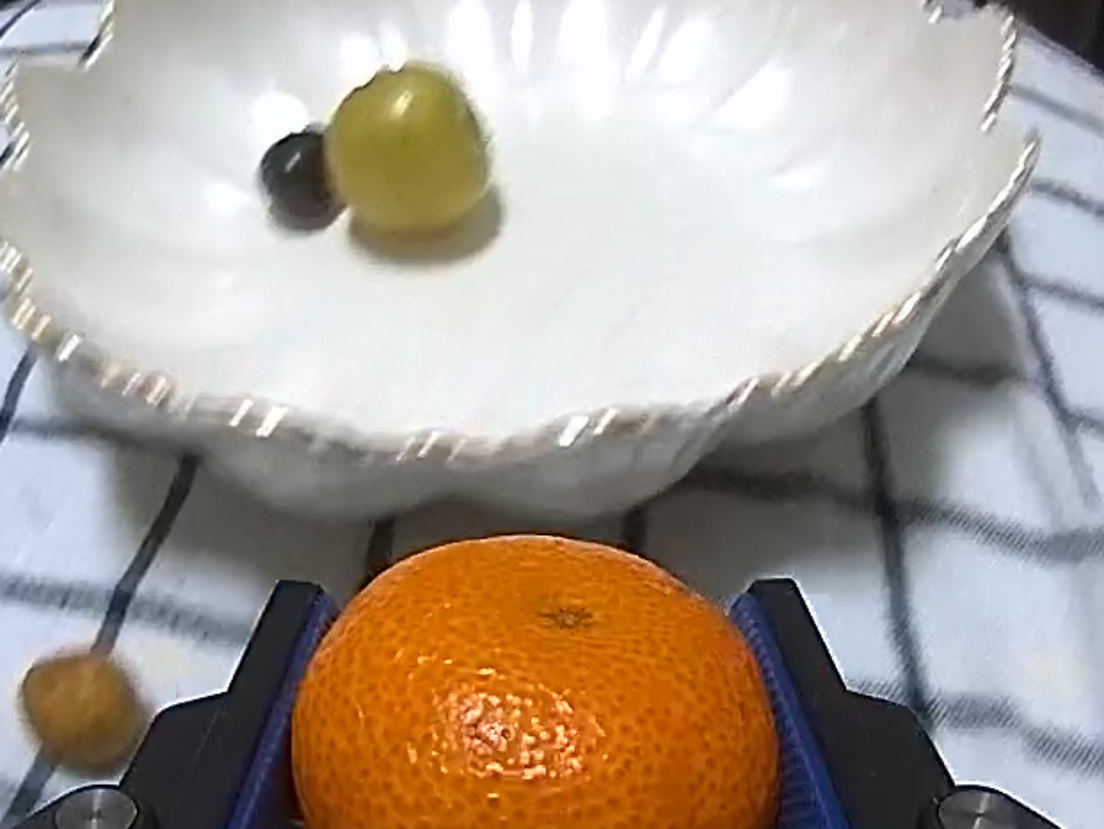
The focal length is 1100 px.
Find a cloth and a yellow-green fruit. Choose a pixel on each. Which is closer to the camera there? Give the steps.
Cloth: pixel (1096, 534), depth: about 21.9 cm
Yellow-green fruit: pixel (404, 141), depth: about 29.3 cm
Comparison: 21.9 < 29.3
Answer: cloth
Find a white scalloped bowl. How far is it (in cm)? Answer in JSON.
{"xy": [749, 157], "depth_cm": 33.7}
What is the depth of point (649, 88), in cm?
37.0
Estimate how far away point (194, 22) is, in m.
0.36
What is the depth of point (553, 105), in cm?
37.4
